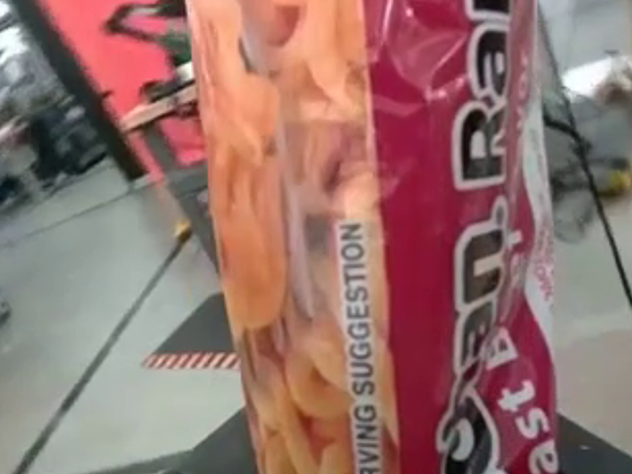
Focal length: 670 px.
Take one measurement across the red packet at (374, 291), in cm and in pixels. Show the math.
Real span ~ 3.4 cm
Edges: (225, 299), (550, 283)
Span in pixels = sqrt((550 - 225)**2 + (299 - 283)**2) = 325 px
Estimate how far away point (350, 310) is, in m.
0.06
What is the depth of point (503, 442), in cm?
6.7
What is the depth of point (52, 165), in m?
4.96
